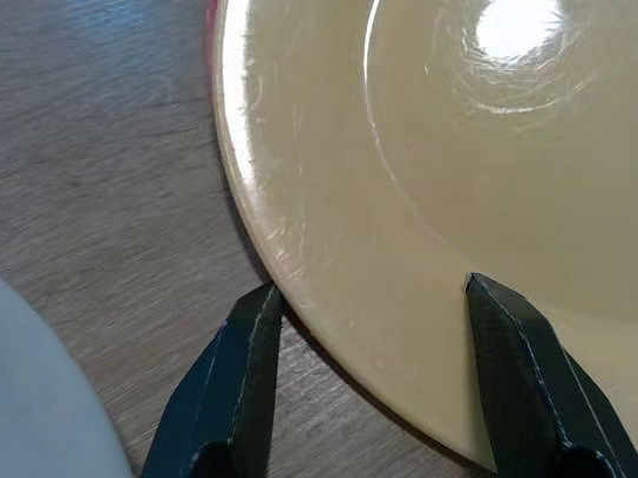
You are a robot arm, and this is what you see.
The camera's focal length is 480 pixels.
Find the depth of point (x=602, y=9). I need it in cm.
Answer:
12.0 centimetres.
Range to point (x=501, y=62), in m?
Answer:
0.120 metres.
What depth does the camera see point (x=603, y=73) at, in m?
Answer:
0.119 metres.
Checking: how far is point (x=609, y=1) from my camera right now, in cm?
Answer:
12.0 centimetres.
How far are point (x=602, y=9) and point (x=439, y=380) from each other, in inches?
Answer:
4.0 inches.
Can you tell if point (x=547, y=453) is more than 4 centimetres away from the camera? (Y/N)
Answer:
Y.
